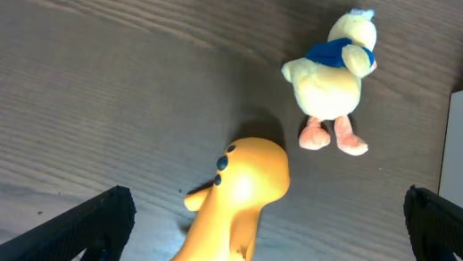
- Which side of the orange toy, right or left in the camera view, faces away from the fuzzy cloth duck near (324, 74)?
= left
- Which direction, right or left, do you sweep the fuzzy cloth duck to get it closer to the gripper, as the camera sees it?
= left
